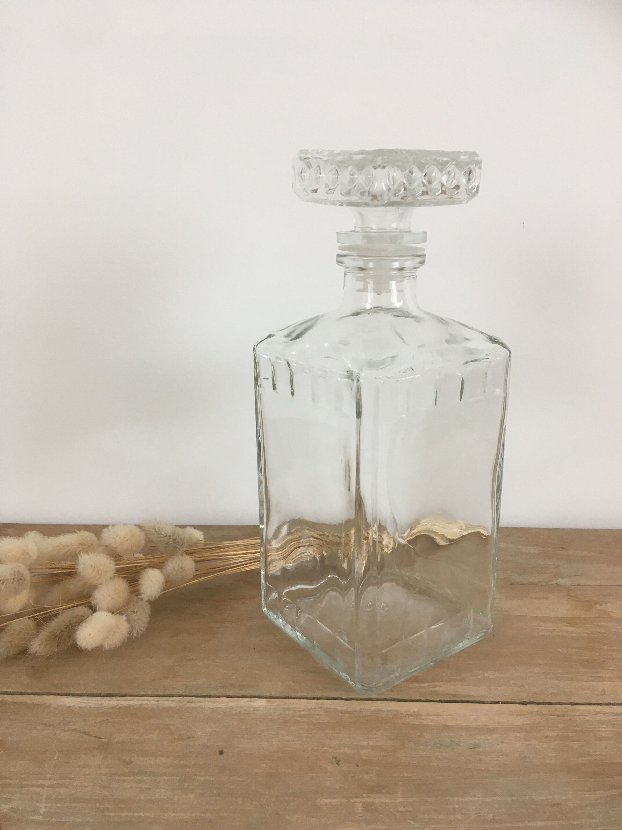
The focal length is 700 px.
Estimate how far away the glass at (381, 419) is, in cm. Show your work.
Opposite edges: (377, 148), (377, 693)
Physical span ≈ 26.3 cm
Apparent span = 693 − 148 = 545 px
Distance from the camera = focal length × physical span ÷ apparent span = 700 × 26.3 ÷ 545 = 33.8 cm
